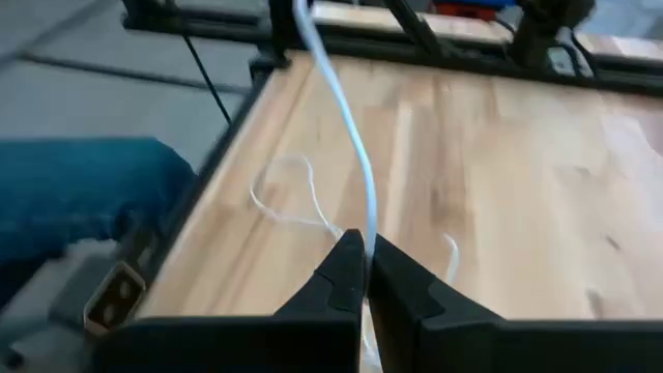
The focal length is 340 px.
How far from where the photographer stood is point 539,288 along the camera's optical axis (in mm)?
285

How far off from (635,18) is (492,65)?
1.270m

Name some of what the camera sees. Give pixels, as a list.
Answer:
- strand (332, 83)
- cord (371, 220)

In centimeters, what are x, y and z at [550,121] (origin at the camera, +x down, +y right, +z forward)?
(-8.5, 27.9, 42.7)

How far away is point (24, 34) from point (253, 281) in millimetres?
2670

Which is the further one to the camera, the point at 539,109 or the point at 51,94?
the point at 51,94

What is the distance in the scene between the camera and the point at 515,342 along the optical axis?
3.6cm

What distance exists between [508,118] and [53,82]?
84.92 inches

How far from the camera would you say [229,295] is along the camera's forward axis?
0.901 ft

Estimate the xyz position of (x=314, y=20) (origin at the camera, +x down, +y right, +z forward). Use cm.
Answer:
(-27.8, -3.1, 55.4)

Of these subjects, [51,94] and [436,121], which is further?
[51,94]

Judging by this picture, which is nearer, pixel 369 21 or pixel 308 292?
pixel 308 292

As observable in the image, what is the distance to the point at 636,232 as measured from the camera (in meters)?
0.323

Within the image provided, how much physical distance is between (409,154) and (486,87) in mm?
188

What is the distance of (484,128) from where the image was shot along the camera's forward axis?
0.415 meters

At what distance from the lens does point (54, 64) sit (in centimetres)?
181.6

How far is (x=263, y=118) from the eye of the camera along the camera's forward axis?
1.374ft

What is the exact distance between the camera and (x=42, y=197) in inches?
17.65
